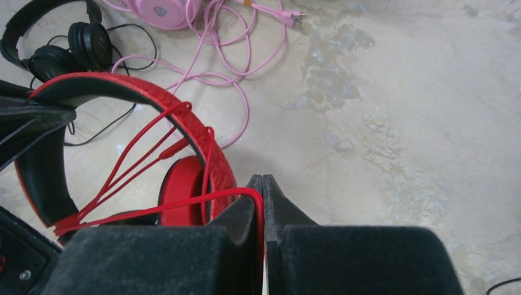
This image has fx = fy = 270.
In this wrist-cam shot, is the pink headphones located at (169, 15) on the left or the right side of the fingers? Left
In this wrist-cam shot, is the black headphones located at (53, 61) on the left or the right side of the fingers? Left
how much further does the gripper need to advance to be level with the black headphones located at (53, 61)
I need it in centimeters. 25.4 cm
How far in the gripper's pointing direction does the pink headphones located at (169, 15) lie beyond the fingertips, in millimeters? 308 mm
